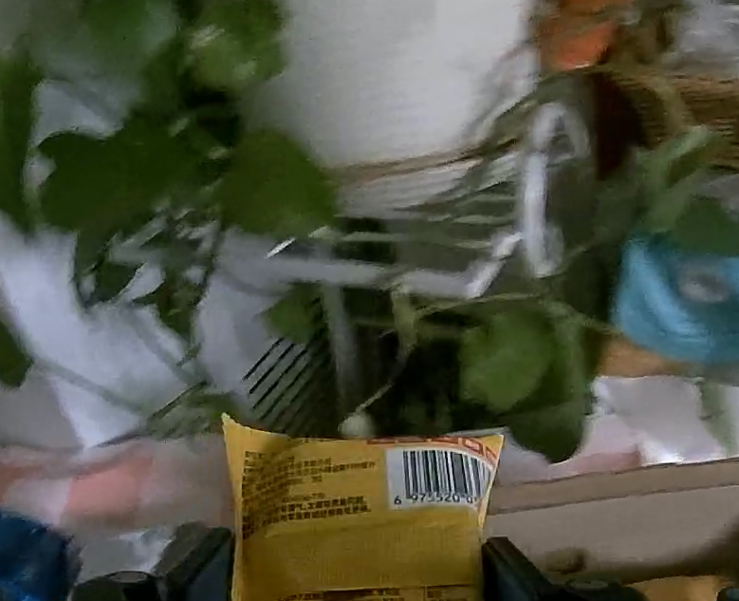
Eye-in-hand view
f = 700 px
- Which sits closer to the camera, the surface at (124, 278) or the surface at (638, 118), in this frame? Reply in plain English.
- Weighing the surface at (124, 278) against the surface at (638, 118) for camera distance, the nearer is the surface at (638, 118).
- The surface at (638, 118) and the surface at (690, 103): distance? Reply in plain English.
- The surface at (638, 118) and the surface at (690, 103) sit about 5.1 cm from each other.
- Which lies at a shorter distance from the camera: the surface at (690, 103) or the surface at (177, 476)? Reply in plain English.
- Comparing the surface at (690, 103) and the surface at (177, 476), the smaller distance from the camera belongs to the surface at (690, 103).
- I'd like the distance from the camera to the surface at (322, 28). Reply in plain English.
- The surface at (322, 28) appears at a camera distance of 30.0 cm.
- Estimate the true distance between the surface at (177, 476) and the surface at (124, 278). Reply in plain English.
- The segment joining the surface at (177, 476) and the surface at (124, 278) has a length of 14.8 cm.
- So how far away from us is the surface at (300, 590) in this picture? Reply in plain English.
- The surface at (300, 590) has a depth from the camera of 12.4 cm.
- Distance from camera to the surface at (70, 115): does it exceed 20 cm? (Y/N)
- Y.
